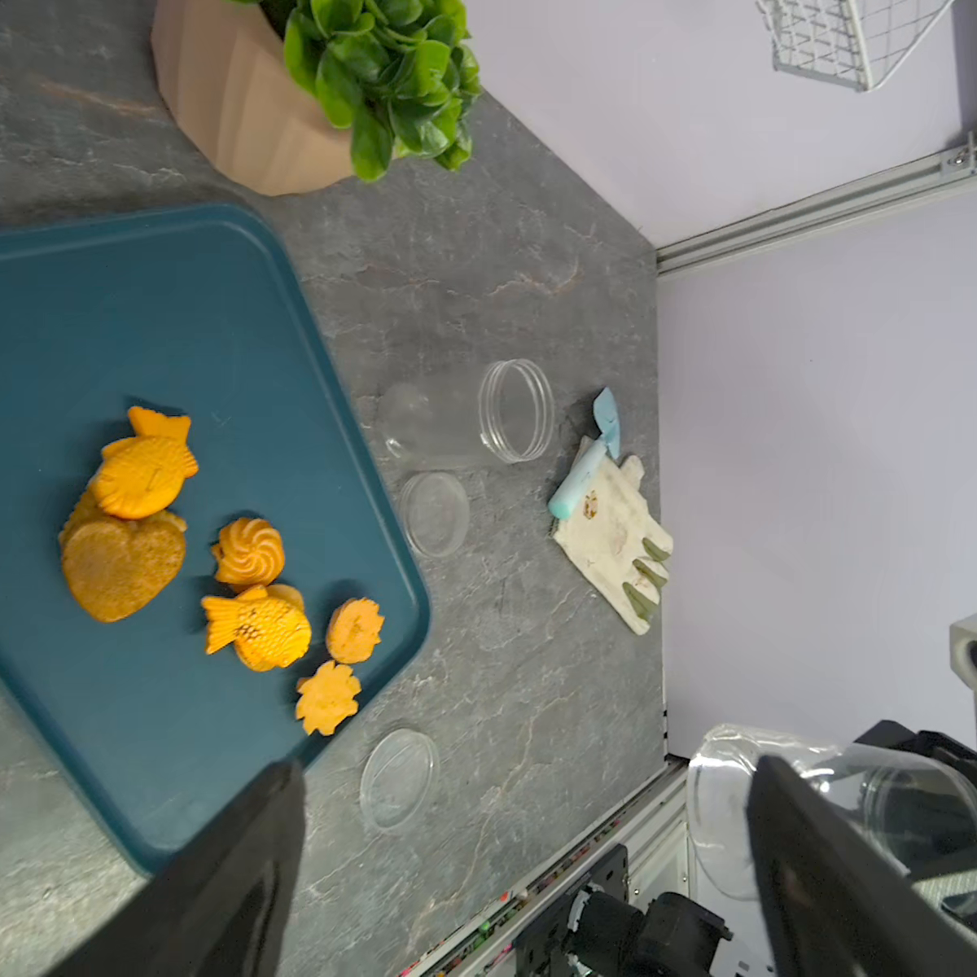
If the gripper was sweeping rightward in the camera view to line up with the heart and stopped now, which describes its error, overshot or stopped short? overshot
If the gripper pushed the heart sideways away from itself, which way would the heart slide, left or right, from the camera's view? left
